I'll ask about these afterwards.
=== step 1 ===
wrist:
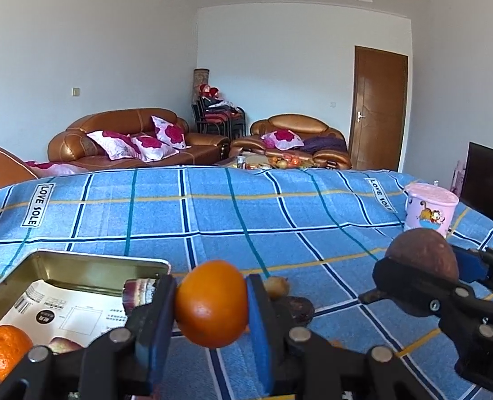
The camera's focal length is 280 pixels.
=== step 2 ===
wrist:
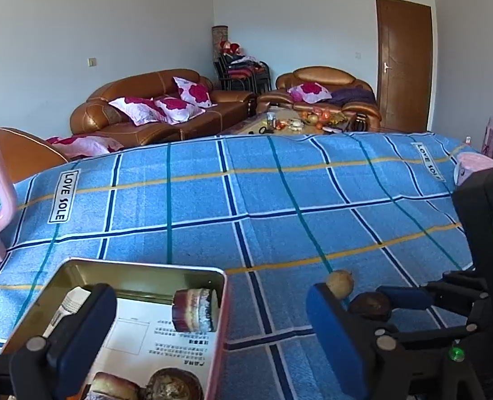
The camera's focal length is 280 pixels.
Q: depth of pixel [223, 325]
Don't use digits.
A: Sixteen centimetres
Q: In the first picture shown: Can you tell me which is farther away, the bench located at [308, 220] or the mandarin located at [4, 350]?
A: The bench
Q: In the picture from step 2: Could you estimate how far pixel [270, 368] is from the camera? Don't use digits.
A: Seventeen centimetres
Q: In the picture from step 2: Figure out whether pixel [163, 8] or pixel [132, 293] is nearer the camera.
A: Pixel [132, 293]
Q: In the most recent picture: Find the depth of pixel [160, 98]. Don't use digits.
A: Two hundred fifty-nine centimetres
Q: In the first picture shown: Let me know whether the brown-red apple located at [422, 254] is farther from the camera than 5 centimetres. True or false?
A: True
